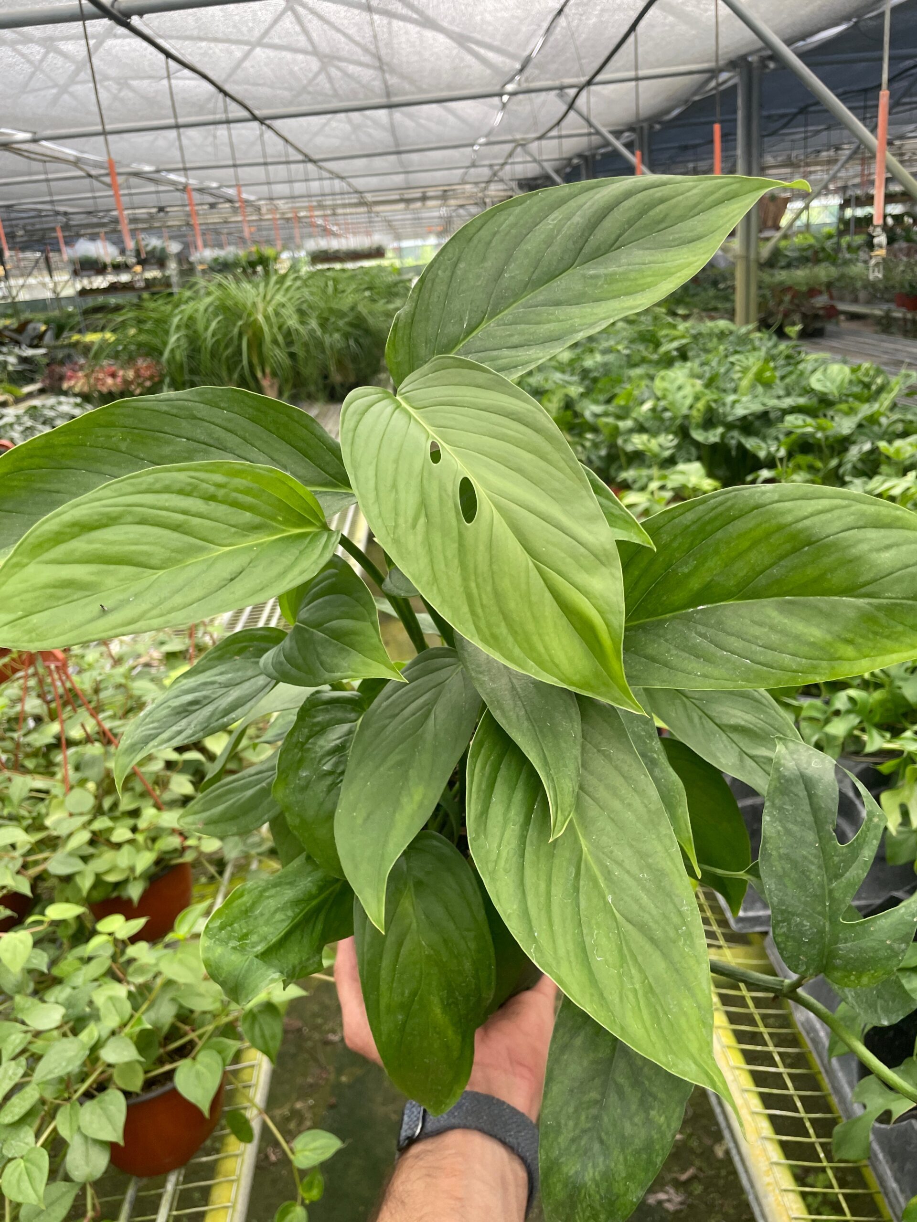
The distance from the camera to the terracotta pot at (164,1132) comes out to 107.4 cm.
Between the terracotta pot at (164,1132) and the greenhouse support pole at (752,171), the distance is 403.9 cm.
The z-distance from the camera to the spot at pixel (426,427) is 63.7 cm.
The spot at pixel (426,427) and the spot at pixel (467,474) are 5.2 cm apart.
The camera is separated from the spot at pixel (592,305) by 68.0 cm.
